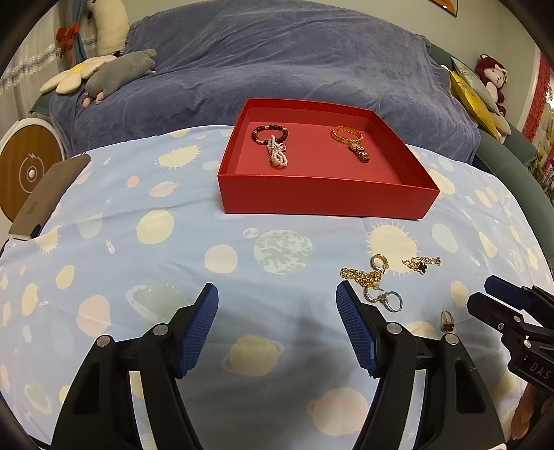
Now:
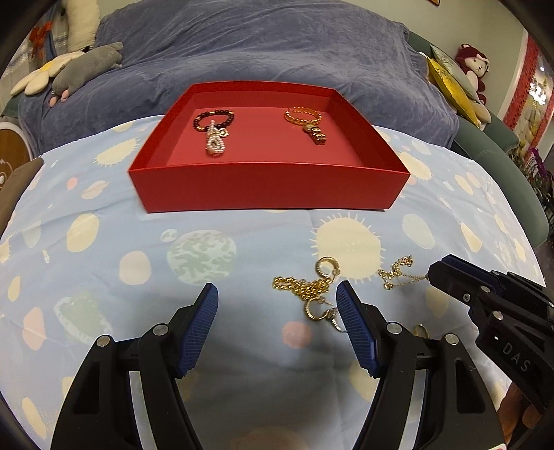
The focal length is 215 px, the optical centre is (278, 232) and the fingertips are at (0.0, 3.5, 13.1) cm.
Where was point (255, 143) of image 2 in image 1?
[311, 158]
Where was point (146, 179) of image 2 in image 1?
[229, 184]
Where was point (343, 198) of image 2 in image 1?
[386, 209]
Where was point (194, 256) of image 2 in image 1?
[278, 250]
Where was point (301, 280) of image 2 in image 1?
[361, 271]
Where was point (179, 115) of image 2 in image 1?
[241, 127]
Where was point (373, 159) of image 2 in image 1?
[409, 176]
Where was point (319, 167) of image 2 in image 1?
[367, 183]
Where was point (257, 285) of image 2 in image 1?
[327, 274]
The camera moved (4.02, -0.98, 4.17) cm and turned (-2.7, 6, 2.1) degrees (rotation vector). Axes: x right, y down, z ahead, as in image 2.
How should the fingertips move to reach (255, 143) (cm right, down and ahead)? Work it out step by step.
In image 1: (311, 158)
Lens distortion: too large to triangulate
Depth: about 24.6 cm
Right of the camera: about -2.8 cm
Down from the camera: about -11.0 cm
From the fingertips = (right, down, depth) - fingertips = (-2.8, -11.0, 24.6) - (0.0, 3.5, 13.1) = (-2.8, -14.5, 11.5) cm
Between the fingers? no
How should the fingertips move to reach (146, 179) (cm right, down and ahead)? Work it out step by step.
In image 1: (229, 184)
Lens distortion: too large to triangulate
Depth: about 13.8 cm
Right of the camera: about -10.1 cm
Down from the camera: about -4.1 cm
From the fingertips = (right, down, depth) - fingertips = (-10.1, -4.1, 13.8) - (0.0, 3.5, 13.1) = (-10.1, -7.6, 0.7) cm
Between the fingers? no
